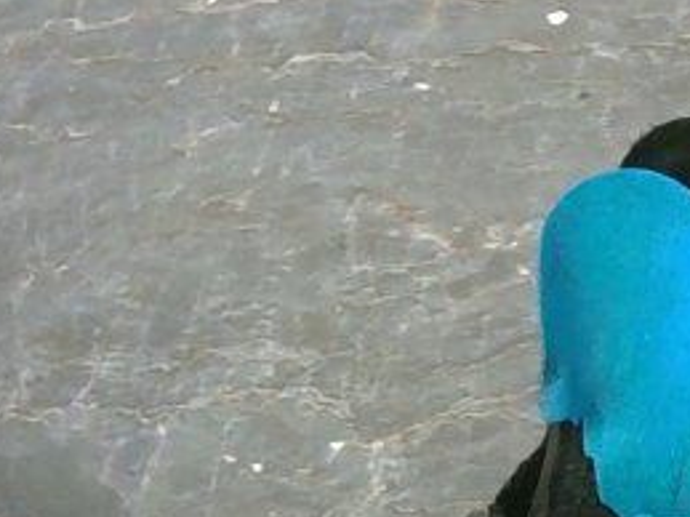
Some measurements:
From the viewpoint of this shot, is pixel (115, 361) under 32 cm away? No.
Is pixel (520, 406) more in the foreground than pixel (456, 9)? Yes.
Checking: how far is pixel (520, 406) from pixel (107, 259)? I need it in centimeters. Around 17.8 cm.
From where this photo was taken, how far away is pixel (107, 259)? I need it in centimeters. Around 44.6 cm.
